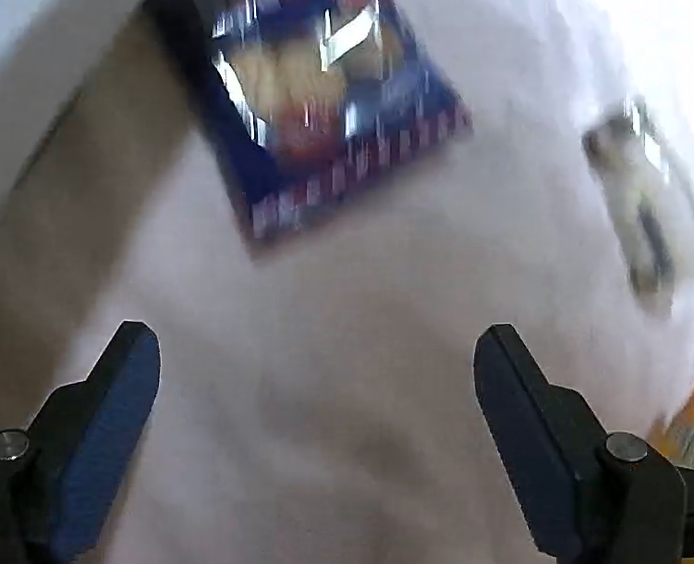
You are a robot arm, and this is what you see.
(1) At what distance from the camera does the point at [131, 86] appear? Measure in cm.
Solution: Roughly 13.6 cm from the viewpoint.
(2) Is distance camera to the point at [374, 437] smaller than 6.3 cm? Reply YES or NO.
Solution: NO
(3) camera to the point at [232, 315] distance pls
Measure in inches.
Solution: Close to 5.5 in.
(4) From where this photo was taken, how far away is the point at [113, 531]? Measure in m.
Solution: About 0.115 m from the camera.
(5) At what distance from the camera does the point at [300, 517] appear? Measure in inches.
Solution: I'd estimate 5.4 in.
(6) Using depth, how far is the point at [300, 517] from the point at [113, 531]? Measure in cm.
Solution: Roughly 4.7 cm.
